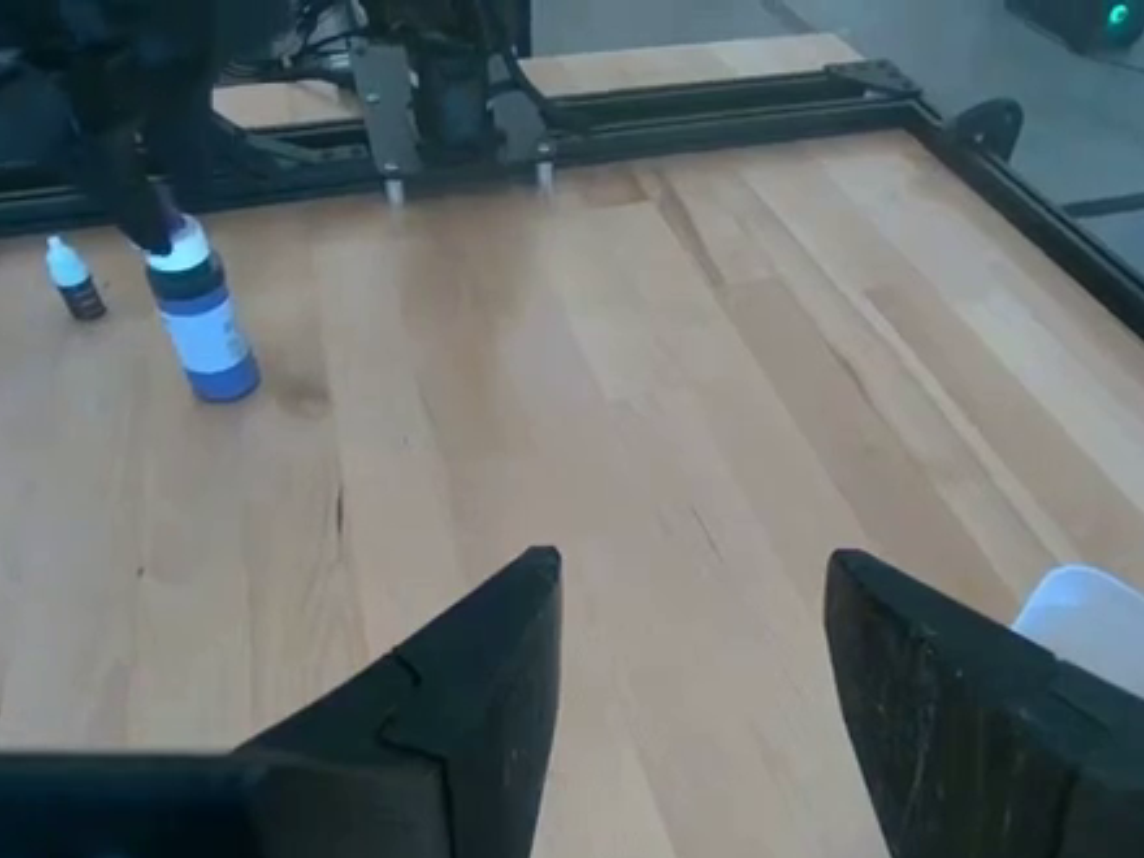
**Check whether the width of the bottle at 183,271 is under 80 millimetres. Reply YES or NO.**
YES

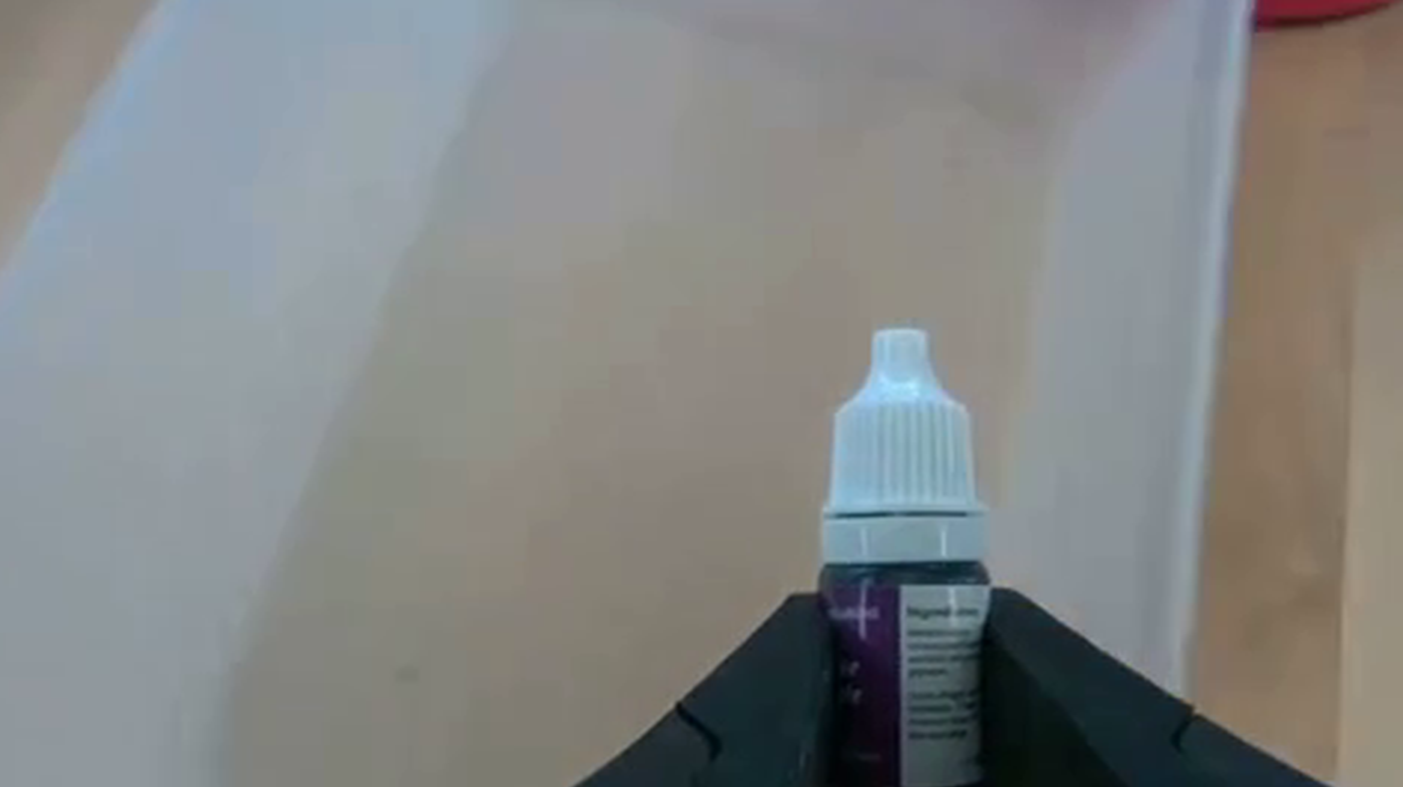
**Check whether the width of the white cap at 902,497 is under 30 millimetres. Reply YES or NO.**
YES

